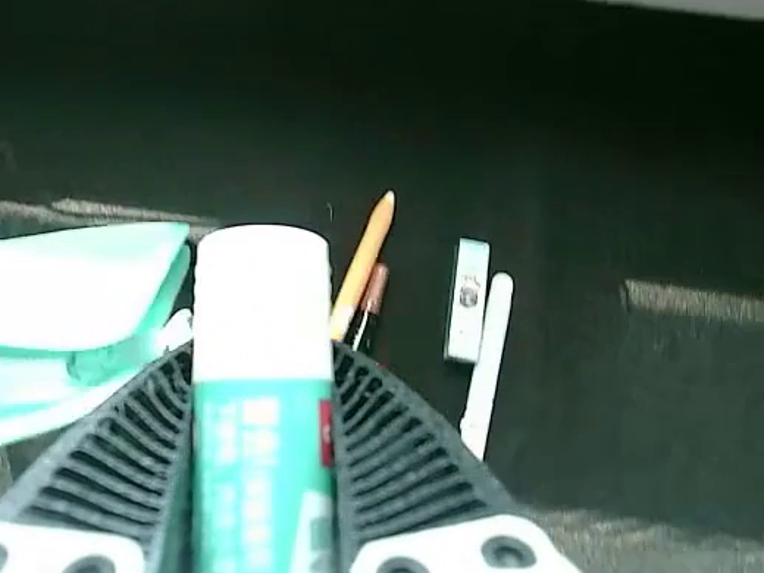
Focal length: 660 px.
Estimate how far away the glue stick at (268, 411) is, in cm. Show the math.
True size ≈ 2.2 cm
Endpoints: (194, 411), (330, 411)
Size in the image = 330 - 194 = 136 px
Distance from the camera = focal length · true size / size in the image = 660 · 2.2 / 136 = 10.7 cm
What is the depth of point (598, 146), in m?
0.422
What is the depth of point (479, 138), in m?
0.423
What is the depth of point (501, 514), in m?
0.083
